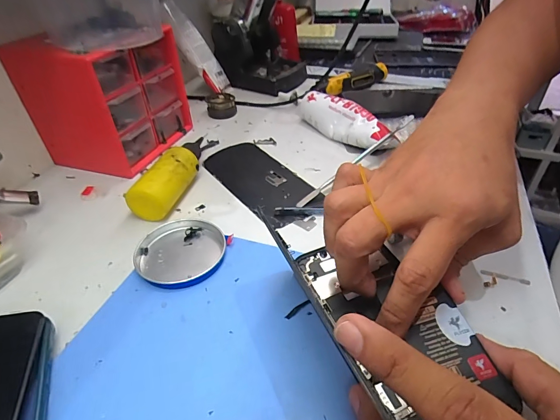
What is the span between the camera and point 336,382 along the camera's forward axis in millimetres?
195

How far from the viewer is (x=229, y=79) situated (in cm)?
54.3

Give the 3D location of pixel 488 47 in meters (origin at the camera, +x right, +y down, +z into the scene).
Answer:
(0.177, -0.137, 0.285)

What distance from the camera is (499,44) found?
280mm

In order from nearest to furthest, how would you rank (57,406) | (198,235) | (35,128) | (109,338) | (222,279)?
(57,406)
(109,338)
(222,279)
(198,235)
(35,128)

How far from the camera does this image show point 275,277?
25.7cm

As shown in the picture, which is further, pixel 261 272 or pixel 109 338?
pixel 261 272

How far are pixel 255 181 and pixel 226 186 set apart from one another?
0.094 ft

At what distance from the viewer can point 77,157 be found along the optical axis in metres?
0.388

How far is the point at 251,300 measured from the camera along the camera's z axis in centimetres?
24.3

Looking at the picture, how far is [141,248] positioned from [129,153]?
0.524 ft

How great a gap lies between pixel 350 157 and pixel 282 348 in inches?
9.80

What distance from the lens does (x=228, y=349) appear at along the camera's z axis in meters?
0.217

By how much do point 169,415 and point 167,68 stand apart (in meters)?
0.356

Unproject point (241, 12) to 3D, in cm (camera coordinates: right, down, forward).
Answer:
(-5.6, -29.2, 52.7)

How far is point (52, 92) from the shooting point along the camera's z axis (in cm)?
34.6

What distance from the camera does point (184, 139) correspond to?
0.446 meters

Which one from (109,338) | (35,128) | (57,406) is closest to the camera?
(57,406)

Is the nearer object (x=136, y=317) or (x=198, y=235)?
(x=136, y=317)

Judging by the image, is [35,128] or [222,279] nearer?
[222,279]

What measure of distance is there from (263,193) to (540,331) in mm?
244

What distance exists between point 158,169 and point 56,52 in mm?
129

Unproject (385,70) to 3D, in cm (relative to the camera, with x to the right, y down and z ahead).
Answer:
(16.8, -22.2, 54.9)
